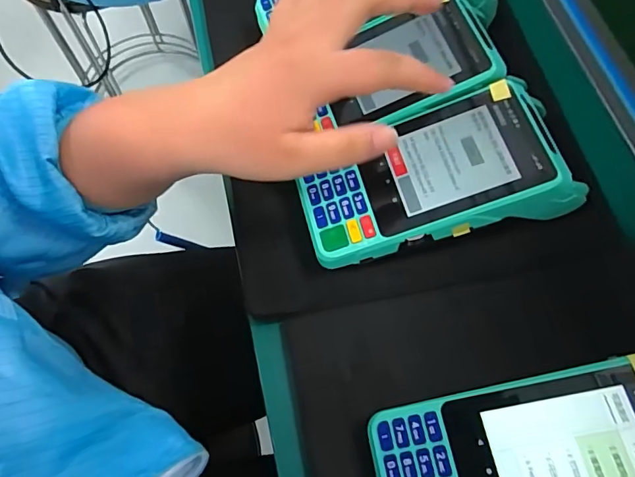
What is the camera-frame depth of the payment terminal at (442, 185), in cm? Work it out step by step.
Edge pixels: (312, 244), (555, 140)
Actual span parallel to the image plane: about 16.3 cm
Apparent span = sqrt((555 - 312)^2 + (244 - 140)^2) = 264 px
Focal length: about 460 px
Distance from the camera = focal length * actual span / apparent span = 460 * 16.3 / 264 = 28.4 cm
